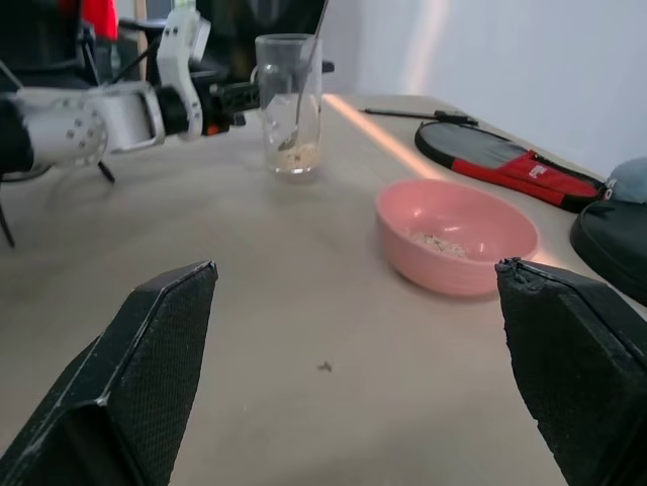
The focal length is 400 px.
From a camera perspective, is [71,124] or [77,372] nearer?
[77,372]

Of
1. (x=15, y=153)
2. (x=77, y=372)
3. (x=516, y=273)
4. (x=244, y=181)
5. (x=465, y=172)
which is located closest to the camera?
(x=77, y=372)

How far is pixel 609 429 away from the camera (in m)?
0.061

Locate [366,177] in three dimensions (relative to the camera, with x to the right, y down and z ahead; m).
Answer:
(0.061, -0.084, 0.514)

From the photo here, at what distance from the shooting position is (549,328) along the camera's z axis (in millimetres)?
75

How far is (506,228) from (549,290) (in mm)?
300

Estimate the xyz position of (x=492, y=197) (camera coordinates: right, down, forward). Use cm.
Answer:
(16.1, -4.2, 36.7)

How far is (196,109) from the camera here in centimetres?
40.9

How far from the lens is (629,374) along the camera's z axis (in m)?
0.057

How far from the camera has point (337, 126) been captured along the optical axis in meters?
0.666

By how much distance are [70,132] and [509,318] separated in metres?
0.373

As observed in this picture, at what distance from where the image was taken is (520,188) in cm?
54.0

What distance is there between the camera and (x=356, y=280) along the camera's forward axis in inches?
13.10

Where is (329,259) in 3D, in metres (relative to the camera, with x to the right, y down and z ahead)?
(0.009, 0.015, 0.352)

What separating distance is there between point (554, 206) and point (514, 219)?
0.738ft

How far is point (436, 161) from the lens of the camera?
58.7 centimetres

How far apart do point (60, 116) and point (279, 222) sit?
210mm

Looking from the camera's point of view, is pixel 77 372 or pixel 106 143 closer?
pixel 77 372

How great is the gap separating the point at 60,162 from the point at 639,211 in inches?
24.95

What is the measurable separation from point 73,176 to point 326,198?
0.273m

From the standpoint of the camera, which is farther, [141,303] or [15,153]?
[15,153]

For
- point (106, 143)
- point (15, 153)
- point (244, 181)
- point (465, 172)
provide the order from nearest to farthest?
1. point (15, 153)
2. point (106, 143)
3. point (244, 181)
4. point (465, 172)

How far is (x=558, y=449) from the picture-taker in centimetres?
7.3
